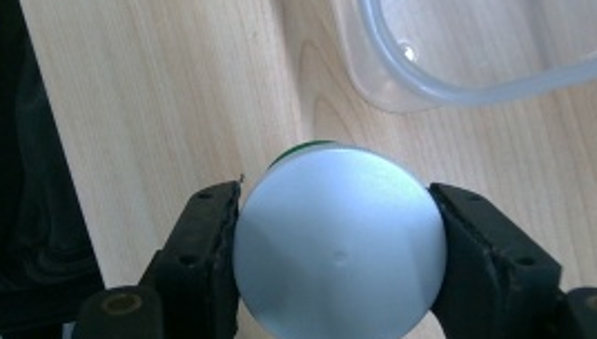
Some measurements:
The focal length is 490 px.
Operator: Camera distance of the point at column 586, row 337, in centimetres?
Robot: The point at column 586, row 337 sits 6.0 centimetres from the camera.
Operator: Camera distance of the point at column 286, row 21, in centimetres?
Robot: The point at column 286, row 21 sits 24.6 centimetres from the camera.
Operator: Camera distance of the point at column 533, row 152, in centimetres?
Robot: The point at column 533, row 152 sits 25.0 centimetres from the camera.
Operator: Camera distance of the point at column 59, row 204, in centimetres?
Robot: The point at column 59, row 204 sits 33.4 centimetres from the camera.
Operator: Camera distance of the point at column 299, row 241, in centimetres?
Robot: The point at column 299, row 241 sits 8.7 centimetres from the camera.
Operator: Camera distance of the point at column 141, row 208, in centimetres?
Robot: The point at column 141, row 208 sits 24.8 centimetres from the camera.
